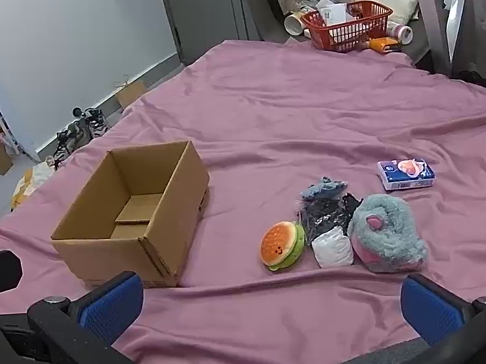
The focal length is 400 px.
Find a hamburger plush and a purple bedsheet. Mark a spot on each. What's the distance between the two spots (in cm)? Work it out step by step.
Hamburger plush: pixel (282, 245), depth ~ 45.8 cm
Purple bedsheet: pixel (313, 114), depth ~ 70.0 cm
Offset across the image ~ 19.9 cm
Depth offset = 70.0 - 45.8 = 24.2 cm
Total distance = sqrt(offset across the image**2 + depth offset**2) = sqrt(19.9**2 + 24.2**2) = 31.3 cm
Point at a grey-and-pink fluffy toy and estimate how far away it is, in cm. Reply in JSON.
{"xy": [389, 235], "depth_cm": 42.4}
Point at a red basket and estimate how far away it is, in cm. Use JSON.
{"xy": [348, 25], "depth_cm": 85.1}
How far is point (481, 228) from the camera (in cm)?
45.6
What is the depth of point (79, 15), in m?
1.462
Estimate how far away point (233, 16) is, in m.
1.625
